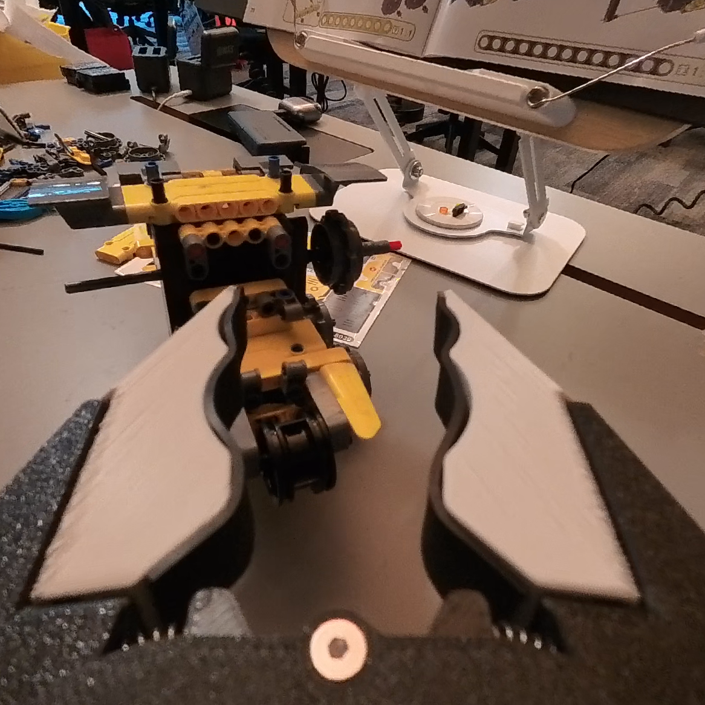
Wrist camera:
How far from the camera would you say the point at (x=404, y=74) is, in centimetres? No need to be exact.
31
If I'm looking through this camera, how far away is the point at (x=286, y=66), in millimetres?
3106
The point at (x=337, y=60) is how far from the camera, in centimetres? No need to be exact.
34
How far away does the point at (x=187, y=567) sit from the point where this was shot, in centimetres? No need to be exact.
7
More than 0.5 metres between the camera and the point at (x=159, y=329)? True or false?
false
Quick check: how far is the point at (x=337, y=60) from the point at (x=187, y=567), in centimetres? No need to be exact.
37
